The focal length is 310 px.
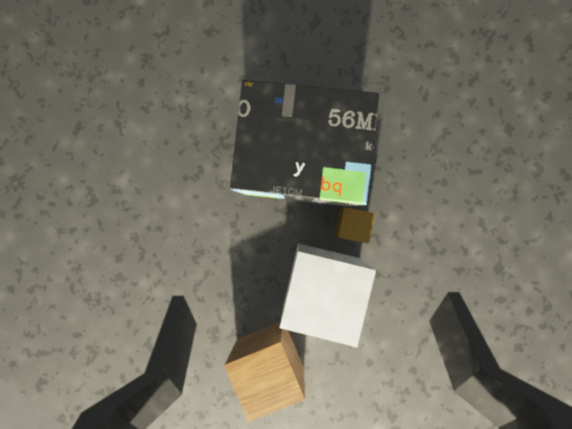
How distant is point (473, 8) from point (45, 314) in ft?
1.502

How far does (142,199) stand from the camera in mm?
274

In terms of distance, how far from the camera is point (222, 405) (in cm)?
27.4

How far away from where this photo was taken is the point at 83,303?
0.911 ft

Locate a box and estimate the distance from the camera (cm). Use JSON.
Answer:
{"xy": [304, 143], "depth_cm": 19.1}

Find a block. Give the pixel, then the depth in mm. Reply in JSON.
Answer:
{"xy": [327, 295], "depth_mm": 214}

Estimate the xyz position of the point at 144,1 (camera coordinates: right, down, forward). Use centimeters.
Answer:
(-12.4, -18.7, 27.2)

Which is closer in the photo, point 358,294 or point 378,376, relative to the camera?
point 358,294

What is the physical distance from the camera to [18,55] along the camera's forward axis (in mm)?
277

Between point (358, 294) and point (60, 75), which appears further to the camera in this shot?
point (60, 75)

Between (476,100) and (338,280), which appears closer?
(338,280)

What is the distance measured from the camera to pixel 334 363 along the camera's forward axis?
0.883 ft

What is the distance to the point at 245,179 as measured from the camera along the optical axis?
0.193m

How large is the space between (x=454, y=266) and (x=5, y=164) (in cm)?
40.6

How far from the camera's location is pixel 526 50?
26.0 cm

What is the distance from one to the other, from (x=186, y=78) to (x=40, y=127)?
0.139 metres

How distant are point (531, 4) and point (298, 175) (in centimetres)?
25.7

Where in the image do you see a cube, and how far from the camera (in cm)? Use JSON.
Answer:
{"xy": [355, 224], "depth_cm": 24.3}

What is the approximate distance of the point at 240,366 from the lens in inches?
8.93

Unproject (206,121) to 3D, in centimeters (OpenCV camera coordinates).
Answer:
(-7.0, -8.1, 27.1)
